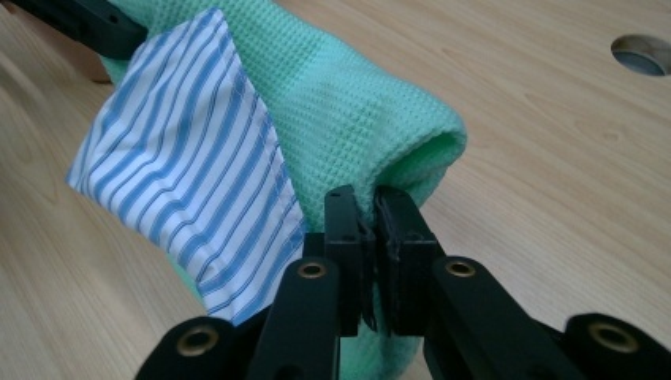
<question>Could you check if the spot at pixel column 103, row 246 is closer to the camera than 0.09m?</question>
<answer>No</answer>
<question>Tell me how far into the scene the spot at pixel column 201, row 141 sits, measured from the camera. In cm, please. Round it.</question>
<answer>Around 13cm</answer>
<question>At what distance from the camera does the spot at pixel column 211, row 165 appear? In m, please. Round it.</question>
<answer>Around 0.13m</answer>
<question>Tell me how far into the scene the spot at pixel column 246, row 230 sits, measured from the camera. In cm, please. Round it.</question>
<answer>Around 12cm</answer>
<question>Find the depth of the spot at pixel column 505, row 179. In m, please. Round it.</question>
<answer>Around 0.22m</answer>
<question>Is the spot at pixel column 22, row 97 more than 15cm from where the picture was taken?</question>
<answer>Yes</answer>
